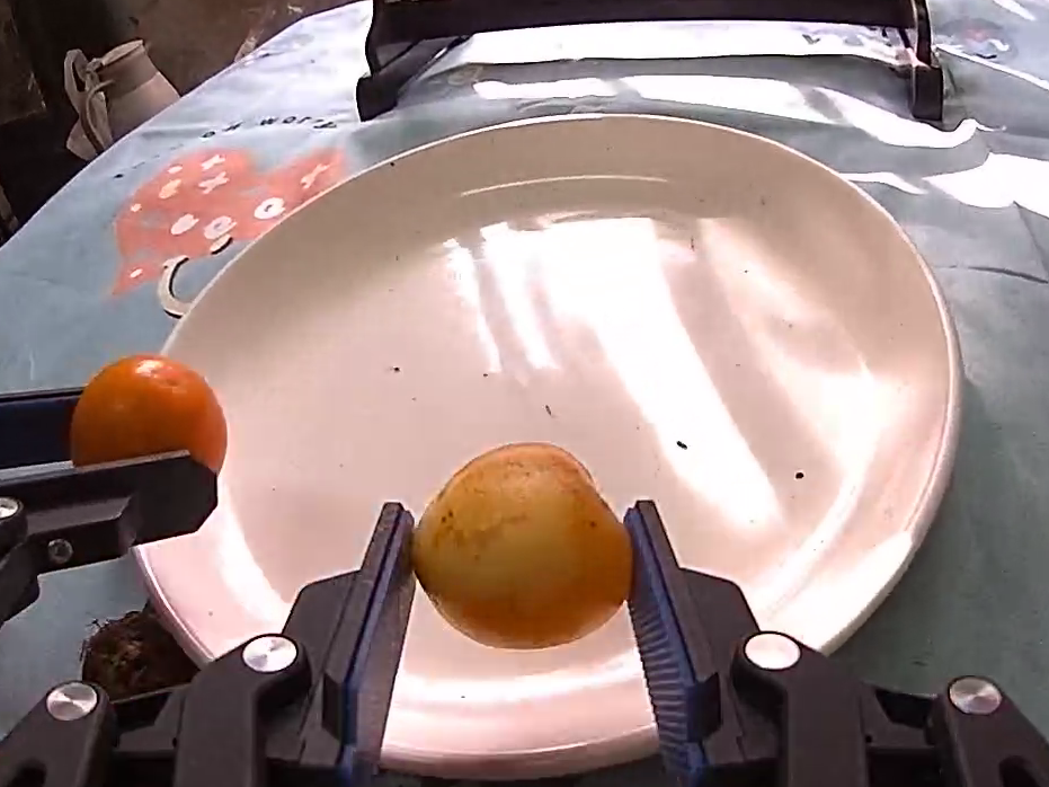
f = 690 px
Please work out how wide the yellow fruit at (523, 555) is. [cm] No need to be exact. Return JSON.
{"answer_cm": 3}

What depth does the camera see the yellow fruit at (523, 555) at (cm)? No need to be exact. Return JSON.
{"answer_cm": 10}

